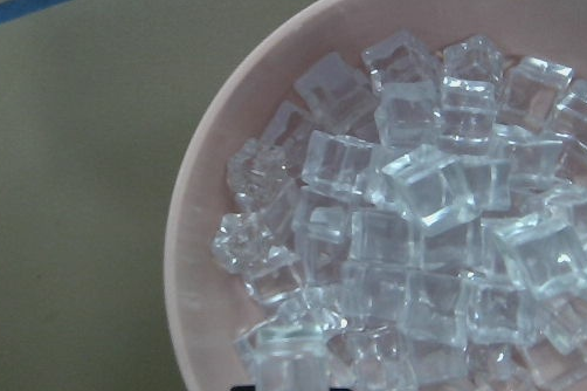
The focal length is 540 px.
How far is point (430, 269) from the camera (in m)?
0.211
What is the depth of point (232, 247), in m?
0.222
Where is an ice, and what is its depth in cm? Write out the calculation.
Pixel: (533, 83)
Opposite edges: (526, 128), (543, 60)
Apparent size = sqrt((543 - 526)^2 + (128 - 60)^2) = 70 px
Actual size ≈ 2.8 cm
Depth = focal length * actual size / apparent size = 540 * 2.8 / 70 = 21.6 cm
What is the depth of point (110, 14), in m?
0.276
